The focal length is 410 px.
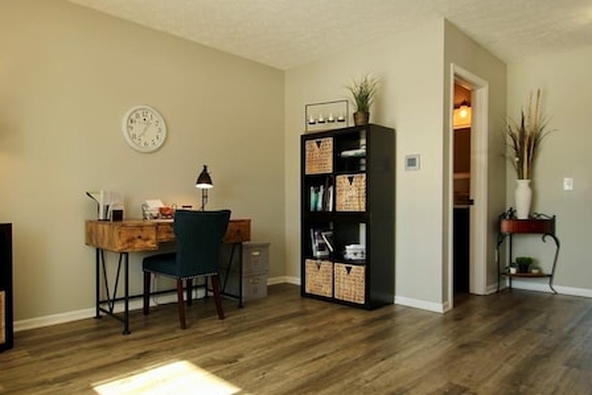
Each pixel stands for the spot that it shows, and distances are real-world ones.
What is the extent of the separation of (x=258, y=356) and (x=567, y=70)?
432 centimetres

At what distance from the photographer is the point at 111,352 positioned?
8.33 feet

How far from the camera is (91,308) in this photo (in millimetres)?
3273

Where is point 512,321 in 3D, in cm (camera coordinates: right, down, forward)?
(172, 100, 340)

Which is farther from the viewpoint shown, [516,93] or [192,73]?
[516,93]

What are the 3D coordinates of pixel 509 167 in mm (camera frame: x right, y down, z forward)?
(2411, -340, 4880)

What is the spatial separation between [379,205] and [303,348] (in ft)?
5.25

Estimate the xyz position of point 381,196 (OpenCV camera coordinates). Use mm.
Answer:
(764, -9, 3805)

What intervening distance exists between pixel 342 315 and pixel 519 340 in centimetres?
128

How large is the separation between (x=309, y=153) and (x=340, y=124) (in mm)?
493

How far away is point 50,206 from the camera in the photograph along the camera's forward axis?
3.06m

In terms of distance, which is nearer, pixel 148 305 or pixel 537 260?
pixel 148 305

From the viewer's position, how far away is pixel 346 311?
143 inches

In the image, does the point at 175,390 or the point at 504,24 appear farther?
the point at 504,24

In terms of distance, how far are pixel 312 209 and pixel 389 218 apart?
77 centimetres

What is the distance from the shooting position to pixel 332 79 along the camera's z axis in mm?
4537

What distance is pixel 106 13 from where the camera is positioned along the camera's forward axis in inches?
134

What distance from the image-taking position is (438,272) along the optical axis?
144 inches

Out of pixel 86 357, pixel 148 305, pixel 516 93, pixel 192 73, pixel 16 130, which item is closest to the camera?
pixel 86 357

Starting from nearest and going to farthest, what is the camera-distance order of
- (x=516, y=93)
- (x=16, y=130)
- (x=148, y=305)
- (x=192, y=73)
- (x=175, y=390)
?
(x=175, y=390), (x=16, y=130), (x=148, y=305), (x=192, y=73), (x=516, y=93)

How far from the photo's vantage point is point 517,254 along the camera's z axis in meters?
4.81

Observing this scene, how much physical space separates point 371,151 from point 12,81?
289 cm

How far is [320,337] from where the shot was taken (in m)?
2.90
